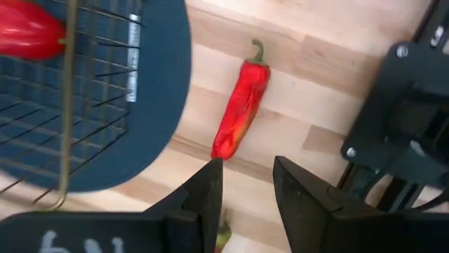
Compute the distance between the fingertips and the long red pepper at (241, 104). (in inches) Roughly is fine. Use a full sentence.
The gap from the gripper tips to the long red pepper at (241, 104) is around 5 inches.
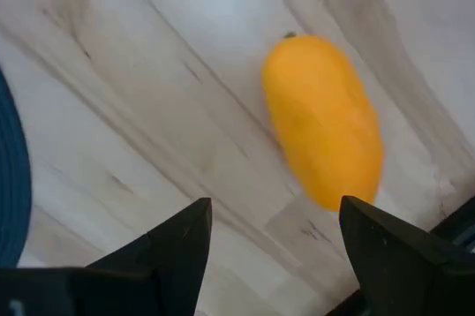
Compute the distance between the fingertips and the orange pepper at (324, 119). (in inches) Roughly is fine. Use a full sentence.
The gap from the gripper tips to the orange pepper at (324, 119) is around 3 inches.
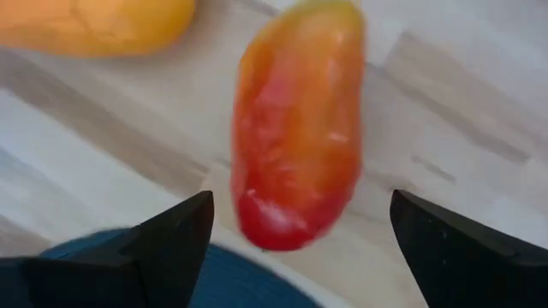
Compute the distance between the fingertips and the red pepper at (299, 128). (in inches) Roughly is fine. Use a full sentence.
The gap from the gripper tips to the red pepper at (299, 128) is around 1 inch.
